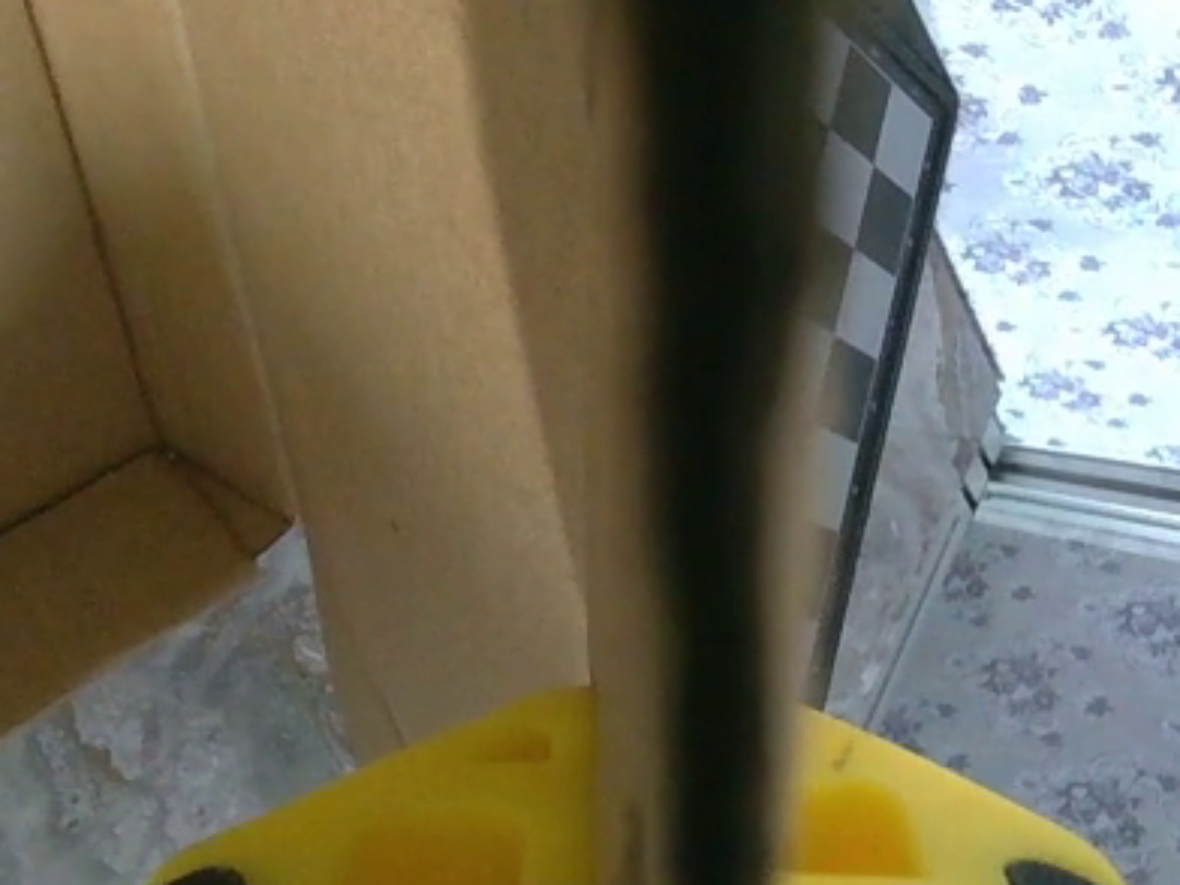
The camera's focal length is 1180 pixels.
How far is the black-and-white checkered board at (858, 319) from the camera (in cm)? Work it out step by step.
Real span ~ 19.4 cm
Opposite edges: (847, 499), (876, 63)
Span in pixels = sqrt((876 - 847)**2 + (499 - 63)**2) = 437 px
Distance = focal length * real span / span in pixels = 1180 * 19.4 / 437 = 52.4 cm
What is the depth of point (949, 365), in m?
0.676
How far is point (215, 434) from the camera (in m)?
0.286
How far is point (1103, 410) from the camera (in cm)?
70.6
